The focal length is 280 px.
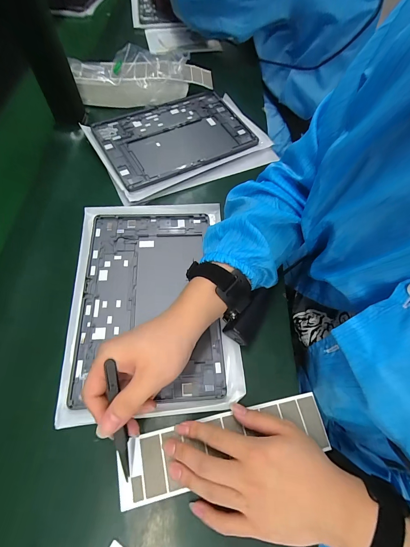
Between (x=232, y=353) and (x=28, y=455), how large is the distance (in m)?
0.233

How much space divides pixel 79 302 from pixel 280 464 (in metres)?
0.275

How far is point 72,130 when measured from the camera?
492 millimetres

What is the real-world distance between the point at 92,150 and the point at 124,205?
133mm

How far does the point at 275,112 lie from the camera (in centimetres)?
75.0

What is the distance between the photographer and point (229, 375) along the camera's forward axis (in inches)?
12.45

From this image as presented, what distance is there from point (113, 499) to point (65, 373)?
13.1cm

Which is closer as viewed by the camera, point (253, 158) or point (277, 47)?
point (253, 158)

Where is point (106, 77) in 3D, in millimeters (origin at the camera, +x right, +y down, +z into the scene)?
(-186, -372, 527)

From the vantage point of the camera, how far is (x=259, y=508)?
0.237 metres

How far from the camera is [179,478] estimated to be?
0.264m

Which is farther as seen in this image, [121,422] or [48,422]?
[48,422]

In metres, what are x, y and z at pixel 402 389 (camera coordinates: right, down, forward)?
(0.145, 0.085, 0.203)

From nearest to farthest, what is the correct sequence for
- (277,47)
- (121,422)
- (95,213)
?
(121,422) → (95,213) → (277,47)

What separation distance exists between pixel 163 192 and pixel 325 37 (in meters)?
0.506

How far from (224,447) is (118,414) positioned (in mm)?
108

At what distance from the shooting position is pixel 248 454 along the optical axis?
0.836 ft

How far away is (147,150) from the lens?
0.480 metres

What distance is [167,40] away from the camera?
2.350 feet

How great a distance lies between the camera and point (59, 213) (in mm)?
412

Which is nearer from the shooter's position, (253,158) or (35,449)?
(35,449)

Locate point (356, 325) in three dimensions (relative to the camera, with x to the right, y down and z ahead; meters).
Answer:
(0.123, 0.042, 0.225)

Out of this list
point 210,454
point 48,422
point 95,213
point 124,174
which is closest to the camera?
point 210,454
